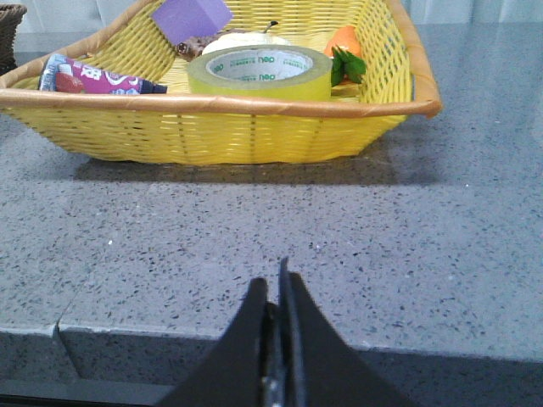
Pointing the TCP at the carrot at pixel (344, 38) means moving it in the image up.
Moving straight along its axis, the tool tip reaches the level of the carrot at pixel (344, 38) after 0.359 m.
The straight-line distance between the gripper tips and the basket at pixel (180, 126) is 0.175 m.
